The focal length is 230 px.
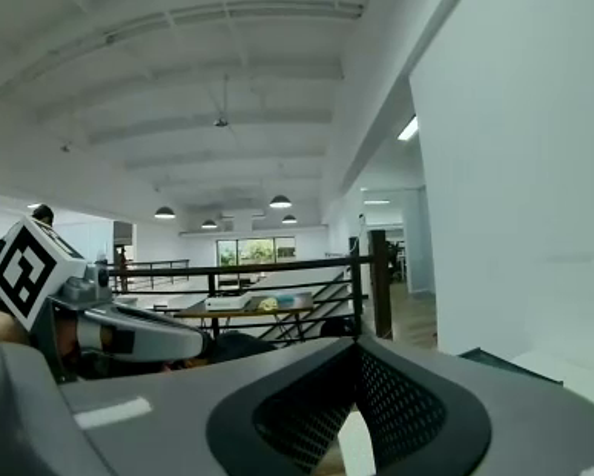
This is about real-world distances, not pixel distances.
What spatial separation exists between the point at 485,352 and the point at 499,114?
724 mm

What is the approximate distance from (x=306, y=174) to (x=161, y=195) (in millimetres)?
3882

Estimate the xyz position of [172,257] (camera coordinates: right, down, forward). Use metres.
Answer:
(-3.187, 0.500, 5.896)

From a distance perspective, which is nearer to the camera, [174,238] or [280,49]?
[280,49]

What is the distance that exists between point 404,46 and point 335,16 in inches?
52.57

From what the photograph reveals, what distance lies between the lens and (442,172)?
875 mm

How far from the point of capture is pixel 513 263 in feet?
1.680

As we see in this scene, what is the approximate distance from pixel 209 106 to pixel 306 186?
2727mm

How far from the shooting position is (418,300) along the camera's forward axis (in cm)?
377.4

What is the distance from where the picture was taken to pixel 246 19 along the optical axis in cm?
178.1

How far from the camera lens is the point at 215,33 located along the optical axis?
6.932 ft

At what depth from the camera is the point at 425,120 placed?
964mm

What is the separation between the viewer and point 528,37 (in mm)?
298

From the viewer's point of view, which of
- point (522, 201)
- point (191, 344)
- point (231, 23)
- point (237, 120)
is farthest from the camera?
point (237, 120)

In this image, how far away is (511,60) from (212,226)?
591.6cm

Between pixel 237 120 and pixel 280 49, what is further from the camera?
pixel 237 120

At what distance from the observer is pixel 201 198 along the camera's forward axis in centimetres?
589.9

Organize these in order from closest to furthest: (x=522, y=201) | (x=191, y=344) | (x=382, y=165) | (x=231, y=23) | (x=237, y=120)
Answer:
(x=191, y=344), (x=522, y=201), (x=231, y=23), (x=237, y=120), (x=382, y=165)

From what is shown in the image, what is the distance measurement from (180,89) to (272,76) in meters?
1.452

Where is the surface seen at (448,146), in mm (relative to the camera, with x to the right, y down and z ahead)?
(632, -396, 801)

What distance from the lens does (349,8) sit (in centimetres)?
159.2

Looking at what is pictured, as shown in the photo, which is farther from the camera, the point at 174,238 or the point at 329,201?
the point at 174,238

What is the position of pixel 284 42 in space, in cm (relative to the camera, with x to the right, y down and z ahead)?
(-27.5, -230.7, 230.1)
